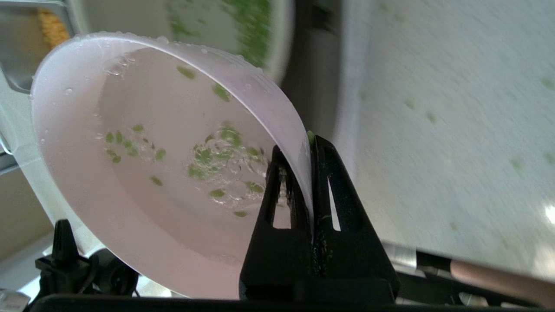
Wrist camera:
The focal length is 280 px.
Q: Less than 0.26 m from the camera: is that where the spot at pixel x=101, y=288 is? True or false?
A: false
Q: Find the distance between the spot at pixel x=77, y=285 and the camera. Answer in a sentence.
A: I'd estimate 0.507 m.
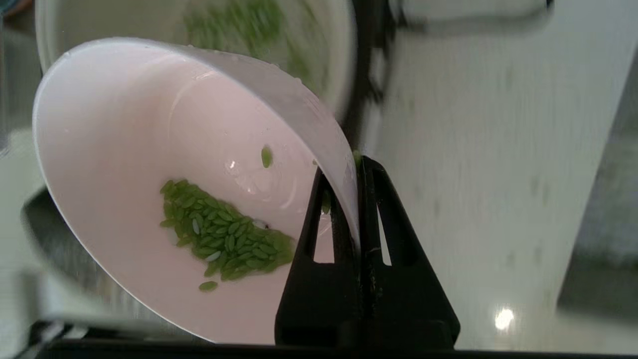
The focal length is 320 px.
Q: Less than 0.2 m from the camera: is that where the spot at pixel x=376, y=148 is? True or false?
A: false
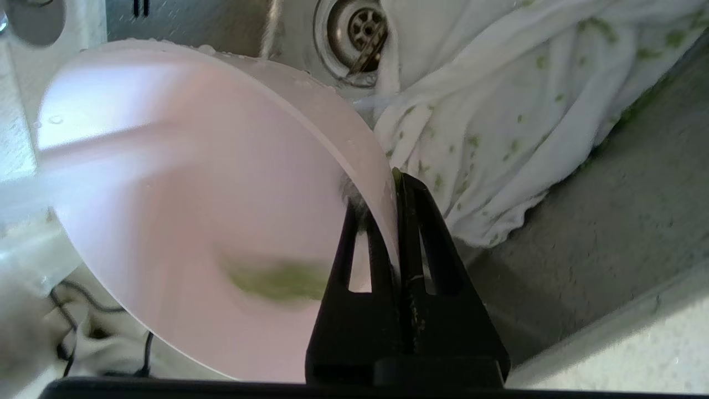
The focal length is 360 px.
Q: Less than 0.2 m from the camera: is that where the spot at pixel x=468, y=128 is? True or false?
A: false
